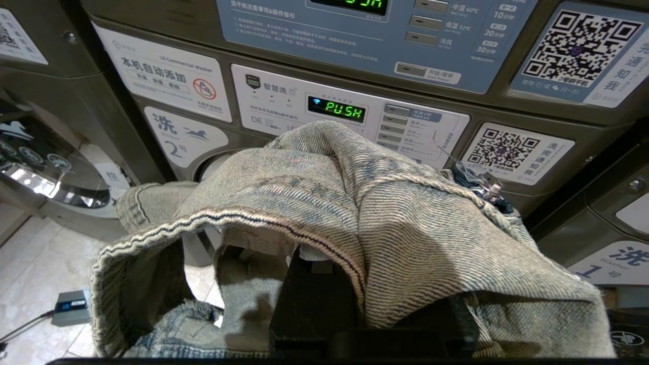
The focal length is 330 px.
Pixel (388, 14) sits 11.4 inches from the camera.
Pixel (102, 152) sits 27.4 inches from the camera.
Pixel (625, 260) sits 17.6 inches from the camera.
